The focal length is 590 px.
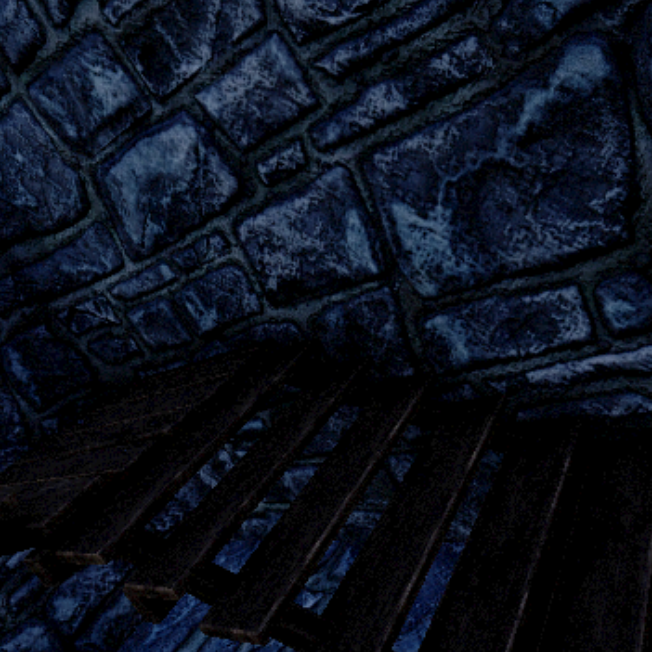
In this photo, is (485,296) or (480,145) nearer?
(480,145)

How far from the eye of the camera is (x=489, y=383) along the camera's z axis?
310cm

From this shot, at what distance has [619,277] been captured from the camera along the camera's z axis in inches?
99.5

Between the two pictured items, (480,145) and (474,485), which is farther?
(474,485)

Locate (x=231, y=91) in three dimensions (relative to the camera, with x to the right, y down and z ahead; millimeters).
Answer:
(-468, -1142, 3043)

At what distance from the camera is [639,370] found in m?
2.67

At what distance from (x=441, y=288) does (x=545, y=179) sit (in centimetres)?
72

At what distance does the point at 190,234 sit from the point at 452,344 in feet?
5.60

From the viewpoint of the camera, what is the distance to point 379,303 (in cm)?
320

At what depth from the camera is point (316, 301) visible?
3414 millimetres

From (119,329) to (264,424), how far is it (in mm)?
1338

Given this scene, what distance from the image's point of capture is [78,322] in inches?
183

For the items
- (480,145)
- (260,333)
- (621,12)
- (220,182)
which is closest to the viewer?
(621,12)

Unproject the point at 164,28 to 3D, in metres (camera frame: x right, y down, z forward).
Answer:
(-0.80, -1.45, 3.06)

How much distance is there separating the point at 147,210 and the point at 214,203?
0.55m

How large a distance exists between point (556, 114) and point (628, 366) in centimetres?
116

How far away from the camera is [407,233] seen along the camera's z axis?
2.92 m

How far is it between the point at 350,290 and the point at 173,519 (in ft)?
9.89

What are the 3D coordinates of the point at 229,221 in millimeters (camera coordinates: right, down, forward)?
(-551, -578, 3453)

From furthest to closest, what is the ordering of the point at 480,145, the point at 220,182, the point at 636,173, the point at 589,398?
the point at 220,182 → the point at 589,398 → the point at 480,145 → the point at 636,173

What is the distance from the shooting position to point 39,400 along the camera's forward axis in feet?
15.0

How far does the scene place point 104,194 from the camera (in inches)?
152
